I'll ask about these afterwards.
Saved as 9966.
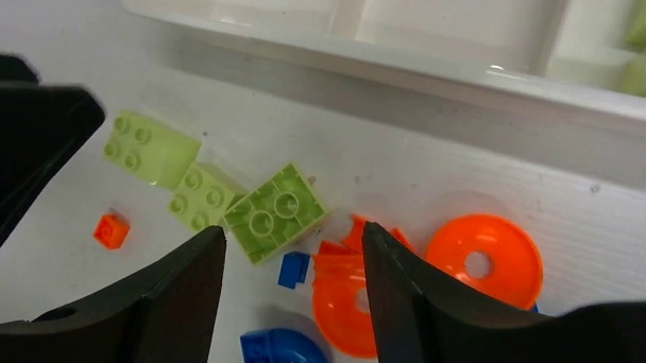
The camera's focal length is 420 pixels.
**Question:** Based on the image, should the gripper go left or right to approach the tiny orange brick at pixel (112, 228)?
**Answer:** Left.

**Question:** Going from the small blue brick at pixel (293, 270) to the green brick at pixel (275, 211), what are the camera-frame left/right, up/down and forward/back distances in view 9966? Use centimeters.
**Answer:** Left by 0.9 centimetres, then up by 2.9 centimetres, then back by 0.3 centimetres.

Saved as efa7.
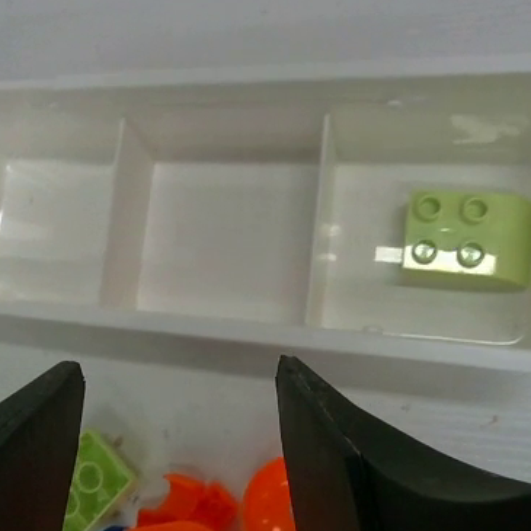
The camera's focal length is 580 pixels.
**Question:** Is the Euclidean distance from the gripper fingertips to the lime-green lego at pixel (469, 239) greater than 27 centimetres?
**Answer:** No.

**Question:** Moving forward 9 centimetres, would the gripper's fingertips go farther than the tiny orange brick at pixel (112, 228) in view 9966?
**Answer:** Yes.

